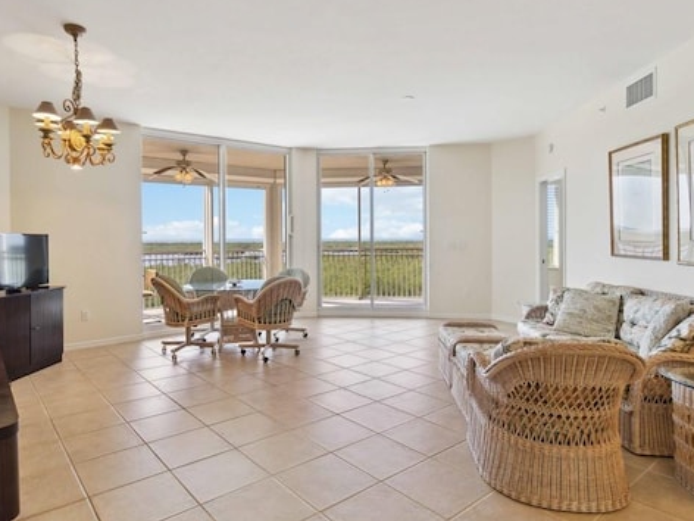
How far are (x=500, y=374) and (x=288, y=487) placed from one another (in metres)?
1.24

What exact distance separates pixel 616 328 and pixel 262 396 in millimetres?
3002

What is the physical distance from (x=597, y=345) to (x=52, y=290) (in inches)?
189

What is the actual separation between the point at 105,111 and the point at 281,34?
2915 millimetres

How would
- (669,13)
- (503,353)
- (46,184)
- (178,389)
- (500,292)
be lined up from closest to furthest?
1. (503,353)
2. (669,13)
3. (178,389)
4. (46,184)
5. (500,292)

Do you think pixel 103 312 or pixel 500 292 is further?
pixel 500 292

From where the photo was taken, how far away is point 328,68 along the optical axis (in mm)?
3844

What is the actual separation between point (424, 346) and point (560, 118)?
3326 mm

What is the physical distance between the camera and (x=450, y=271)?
744 centimetres

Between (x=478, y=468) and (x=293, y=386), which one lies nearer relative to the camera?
(x=478, y=468)

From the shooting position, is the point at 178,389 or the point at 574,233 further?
the point at 574,233

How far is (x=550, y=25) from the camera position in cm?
319

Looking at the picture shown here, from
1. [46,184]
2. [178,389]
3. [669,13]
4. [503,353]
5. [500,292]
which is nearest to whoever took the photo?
[503,353]

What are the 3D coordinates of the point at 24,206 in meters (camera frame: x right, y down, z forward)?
(-3.64, -0.60, 4.75)

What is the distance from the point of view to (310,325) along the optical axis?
681 centimetres

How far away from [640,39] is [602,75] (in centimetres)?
80

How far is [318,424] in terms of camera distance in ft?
10.5

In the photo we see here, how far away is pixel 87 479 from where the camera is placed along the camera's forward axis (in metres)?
2.40

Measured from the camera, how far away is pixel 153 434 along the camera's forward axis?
2.96 m

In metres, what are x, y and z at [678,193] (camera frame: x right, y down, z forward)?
(2.57, -0.53, 3.71)

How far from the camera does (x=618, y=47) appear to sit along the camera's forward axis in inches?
143

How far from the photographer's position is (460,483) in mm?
2481

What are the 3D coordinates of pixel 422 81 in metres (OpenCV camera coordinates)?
(0.70, -1.70, 4.28)
